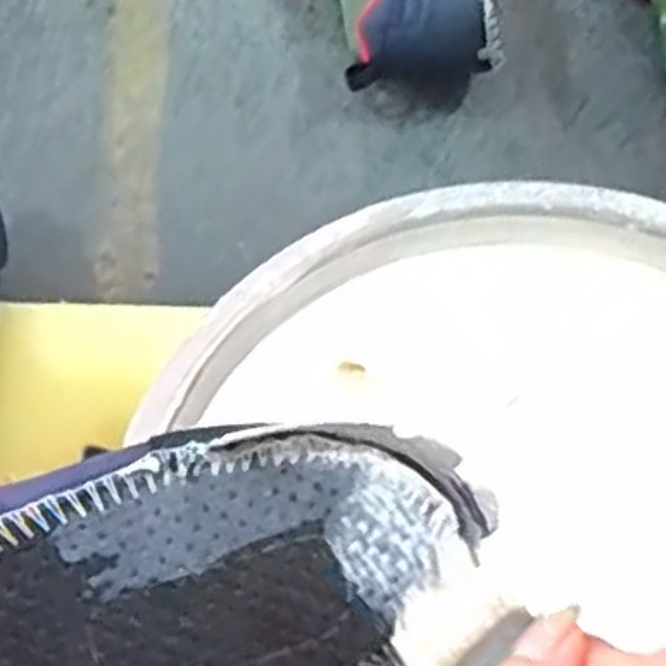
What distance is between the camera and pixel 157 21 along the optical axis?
0.69 metres

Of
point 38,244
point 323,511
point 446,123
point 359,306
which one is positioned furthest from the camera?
point 446,123

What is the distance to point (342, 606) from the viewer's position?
0.29 meters

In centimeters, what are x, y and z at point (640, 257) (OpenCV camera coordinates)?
(13.2, -3.1, 47.4)

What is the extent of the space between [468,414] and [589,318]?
0.225ft

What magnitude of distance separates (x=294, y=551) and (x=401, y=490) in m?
0.04

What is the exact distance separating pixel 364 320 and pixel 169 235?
195mm

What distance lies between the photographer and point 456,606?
306 millimetres

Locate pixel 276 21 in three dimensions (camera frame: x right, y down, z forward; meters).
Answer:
(-0.037, -0.196, 0.695)

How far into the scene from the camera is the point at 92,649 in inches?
10.37

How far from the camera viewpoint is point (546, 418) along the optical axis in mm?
456

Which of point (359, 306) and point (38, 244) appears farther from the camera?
point (38, 244)

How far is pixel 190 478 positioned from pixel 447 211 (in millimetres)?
238

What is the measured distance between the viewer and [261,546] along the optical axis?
0.28 metres

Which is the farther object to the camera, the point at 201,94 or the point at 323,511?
the point at 201,94

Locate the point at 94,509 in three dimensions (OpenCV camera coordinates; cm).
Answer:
(-6.1, 4.5, 26.3)

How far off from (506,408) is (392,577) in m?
0.17

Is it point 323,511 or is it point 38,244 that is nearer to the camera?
point 323,511

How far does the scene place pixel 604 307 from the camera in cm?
47.0

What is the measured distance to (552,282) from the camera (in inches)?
18.60

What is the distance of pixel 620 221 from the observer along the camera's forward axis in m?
0.48

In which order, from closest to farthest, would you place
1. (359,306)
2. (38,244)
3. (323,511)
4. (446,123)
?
(323,511)
(359,306)
(38,244)
(446,123)

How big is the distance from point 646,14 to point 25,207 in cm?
40.9
